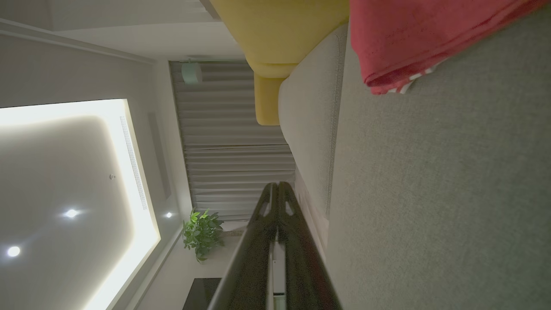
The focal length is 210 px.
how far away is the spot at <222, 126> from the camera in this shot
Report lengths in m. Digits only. 3.53
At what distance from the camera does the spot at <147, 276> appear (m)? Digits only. 2.98
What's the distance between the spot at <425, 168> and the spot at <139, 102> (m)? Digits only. 3.59
